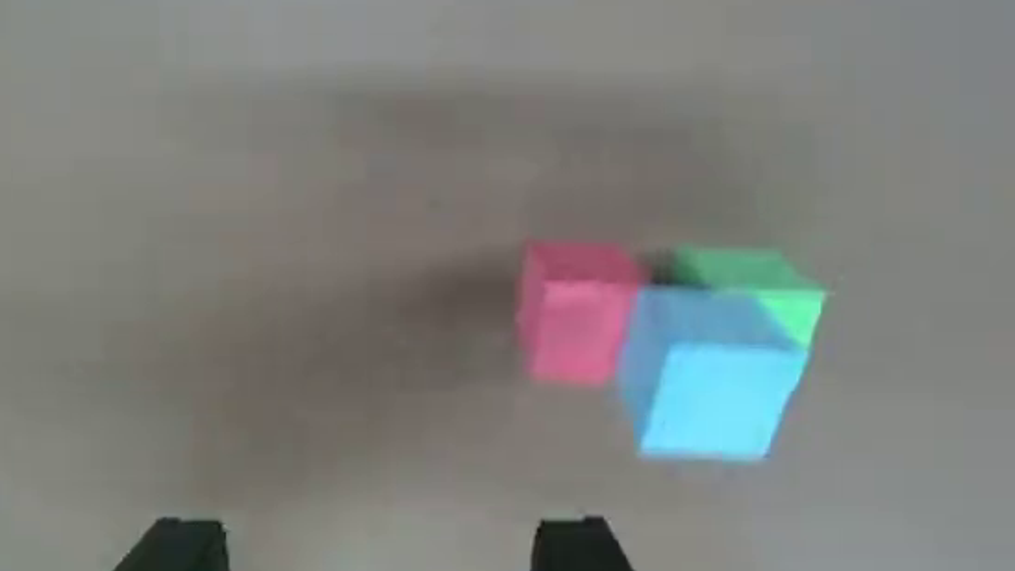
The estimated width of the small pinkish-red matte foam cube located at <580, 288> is 6 cm.
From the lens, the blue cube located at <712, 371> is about 32 cm away.
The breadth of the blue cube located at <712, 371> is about 8 cm.
